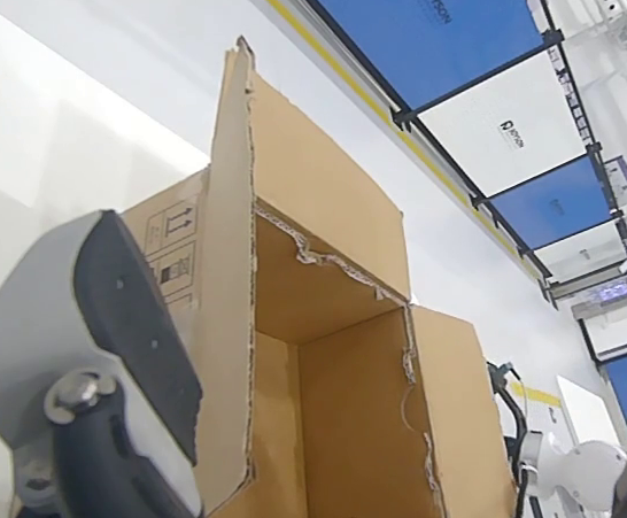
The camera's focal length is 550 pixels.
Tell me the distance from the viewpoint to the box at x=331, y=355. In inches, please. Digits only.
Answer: 24.9
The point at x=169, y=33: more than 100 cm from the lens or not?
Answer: Yes.
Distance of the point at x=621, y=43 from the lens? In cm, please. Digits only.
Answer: 601.0
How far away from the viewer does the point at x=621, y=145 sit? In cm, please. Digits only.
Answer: 605.9
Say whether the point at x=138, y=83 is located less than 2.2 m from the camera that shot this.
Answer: Yes.
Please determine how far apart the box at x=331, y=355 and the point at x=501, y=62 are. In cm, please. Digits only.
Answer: 293.7
